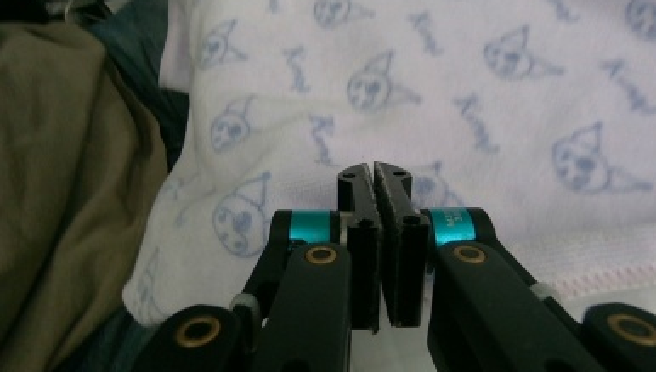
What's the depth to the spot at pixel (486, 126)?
13.1 centimeters
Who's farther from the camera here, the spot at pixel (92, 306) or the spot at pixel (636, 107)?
the spot at pixel (92, 306)
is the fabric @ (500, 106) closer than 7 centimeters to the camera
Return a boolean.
false
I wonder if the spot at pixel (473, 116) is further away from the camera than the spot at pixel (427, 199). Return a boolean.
true
